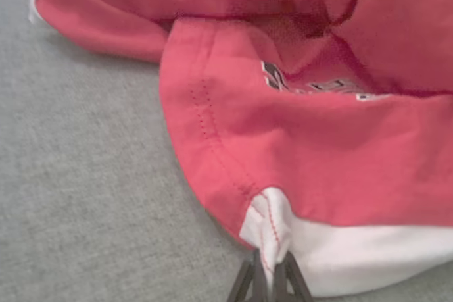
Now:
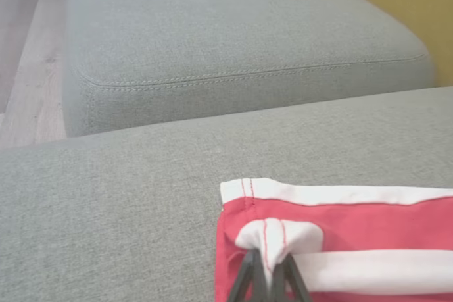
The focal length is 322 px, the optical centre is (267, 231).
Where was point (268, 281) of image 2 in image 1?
on the gripper
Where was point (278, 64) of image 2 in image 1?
out of view
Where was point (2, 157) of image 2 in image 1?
out of view
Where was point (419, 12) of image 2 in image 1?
out of view
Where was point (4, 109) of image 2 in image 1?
out of view
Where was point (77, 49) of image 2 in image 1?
out of view
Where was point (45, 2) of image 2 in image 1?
out of view
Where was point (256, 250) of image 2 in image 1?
on the gripper
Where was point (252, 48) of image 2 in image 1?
out of view
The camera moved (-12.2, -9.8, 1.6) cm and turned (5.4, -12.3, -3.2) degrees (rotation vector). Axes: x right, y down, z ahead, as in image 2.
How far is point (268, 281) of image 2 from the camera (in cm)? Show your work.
Match in image 1: it moves with the camera, so can't triangulate
Depth ≈ 8.8 cm
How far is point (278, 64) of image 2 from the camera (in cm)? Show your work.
Match in image 1: out of view, so can't triangulate
Depth ≈ 41.1 cm
